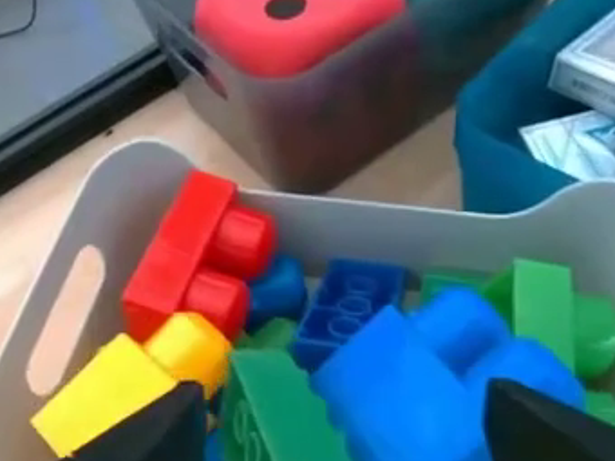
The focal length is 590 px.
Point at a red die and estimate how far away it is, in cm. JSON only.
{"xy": [279, 13], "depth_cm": 23.9}
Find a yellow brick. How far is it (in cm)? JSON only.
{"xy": [120, 384], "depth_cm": 18.0}
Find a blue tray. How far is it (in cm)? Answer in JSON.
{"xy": [509, 100], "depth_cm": 26.2}
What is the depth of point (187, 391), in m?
0.101
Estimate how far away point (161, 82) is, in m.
0.348
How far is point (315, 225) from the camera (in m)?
0.235
